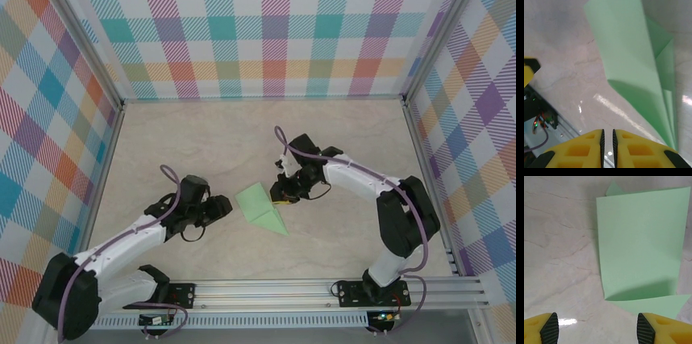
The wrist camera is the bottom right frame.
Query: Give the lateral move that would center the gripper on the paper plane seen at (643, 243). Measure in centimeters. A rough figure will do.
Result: 5cm to the right
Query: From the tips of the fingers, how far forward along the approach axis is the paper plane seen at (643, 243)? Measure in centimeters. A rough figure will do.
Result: Approximately 11cm
